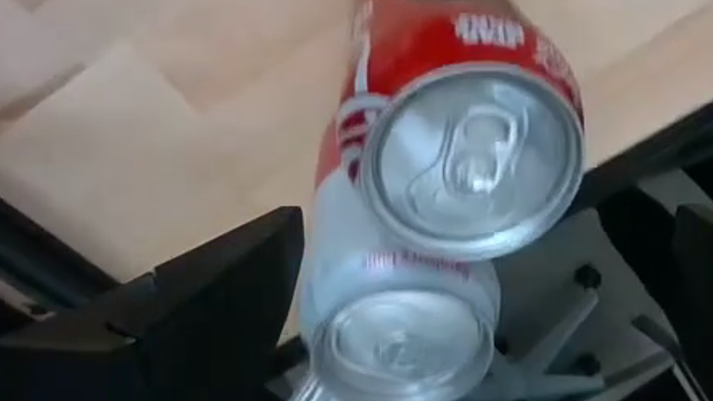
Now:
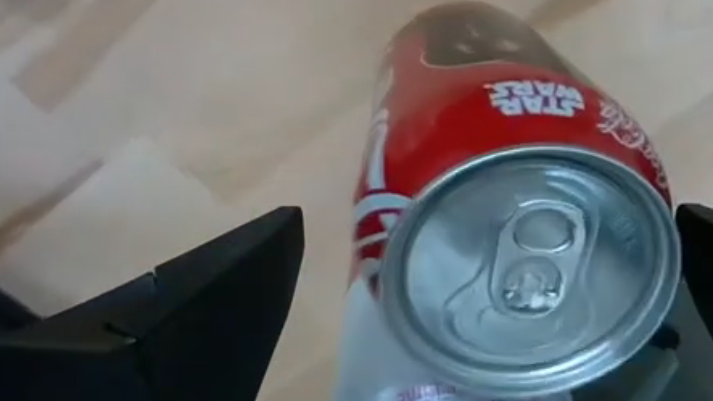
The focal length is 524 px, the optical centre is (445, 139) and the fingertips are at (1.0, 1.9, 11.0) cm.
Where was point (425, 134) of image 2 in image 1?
[402, 51]
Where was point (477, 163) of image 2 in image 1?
[441, 77]
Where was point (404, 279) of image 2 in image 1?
[379, 164]
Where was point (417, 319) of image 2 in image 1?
[387, 196]
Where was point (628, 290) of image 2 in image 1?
[545, 182]
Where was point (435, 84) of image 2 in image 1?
[409, 14]
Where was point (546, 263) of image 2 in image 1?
[486, 156]
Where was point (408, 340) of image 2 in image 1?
[379, 212]
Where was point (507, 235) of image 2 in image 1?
[459, 134]
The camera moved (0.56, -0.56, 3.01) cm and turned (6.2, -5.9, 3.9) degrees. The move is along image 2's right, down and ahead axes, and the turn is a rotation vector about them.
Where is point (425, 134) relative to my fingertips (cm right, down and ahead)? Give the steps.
In image 1: (402, 51)
Lens distortion: small
Without the rotation = (402, 51) rotated by (-6.2, 5.9, -3.9) degrees = (452, 110)
Parallax in x = 452 − 425 = 27 px
Pixels from centre = 452 − 445 = 7 px
Depth = (focal length × move right − pixels from centre × move ahead) ÷ parallax = (524 × 0.56 − 7 × 3.01) ÷ 27 = (293.44 − 21.07) ÷ 27 = 272.37 ÷ 27 = 10.1 cm
Right of the camera = (x − centre x) × depth ÷ focal length = (425 − 445) × 10.1 ÷ 524 = -0.4 cm
Down from the camera = (y − centre y) × depth ÷ focal length = (134 − 139) × 10.1 ÷ 524 = -0.1 cm
From the fingertips = (right, down, depth) − fingertips = (-0.4, -0.1, 10.1) − (1.0, 1.9, 11.0) = (-1.4, -2.0, -0.9) cm
Is that point where the fingertips would close? no
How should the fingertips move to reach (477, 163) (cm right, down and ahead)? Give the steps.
In image 1: (441, 77)
Lens distortion: small
Without the rotation = (441, 77) rotated by (-6.2, 5.9, -3.9) degrees = (493, 132)
Parallax in y = 132 − 163 = -31 px
Pixels from centre = 132 − 139 = -7 px
Depth = (focal length × move down − pixels from centre × move ahead) ÷ parallax = (524 × (-0.56) − (-7) × 3.01) ÷ (-31) = (-293.44 − (-21.07)) ÷ (-31) = -272.37 ÷ (-31) = 8.8 cm
Right of the camera = (x − centre x) × depth ÷ focal length = (477 − 445) × 8.8 ÷ 524 = 0.5 cm
Down from the camera = (y − centre y) × depth ÷ focal length = (163 − 139) × 8.8 ÷ 524 = 0.4 cm
From the fingertips = (right, down, depth) − fingertips = (0.5, 0.4, 8.8) − (1.0, 1.9, 11.0) = (-0.5, -1.5, -2.2) cm
Is that point where the fingertips would close? no
